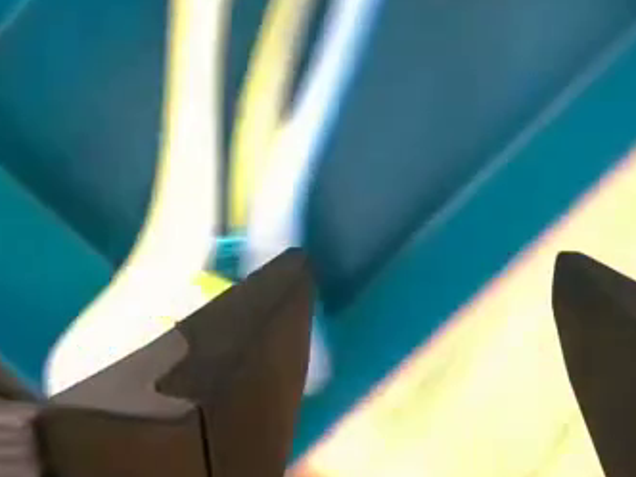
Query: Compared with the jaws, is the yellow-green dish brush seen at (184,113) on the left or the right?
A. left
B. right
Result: A
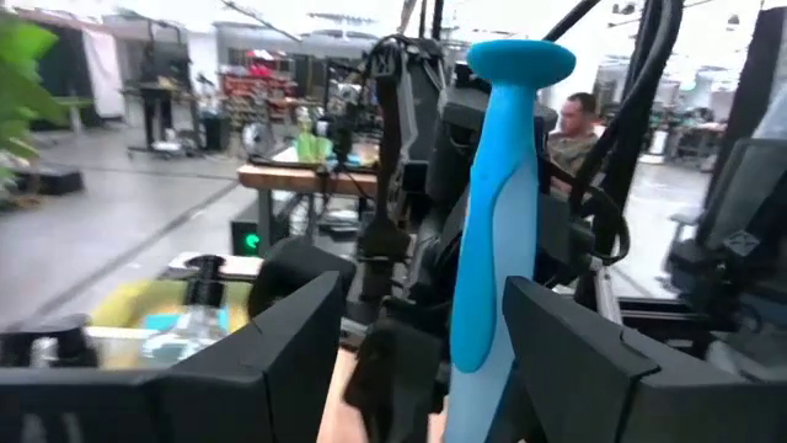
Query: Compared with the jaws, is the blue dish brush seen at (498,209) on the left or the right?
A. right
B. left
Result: A
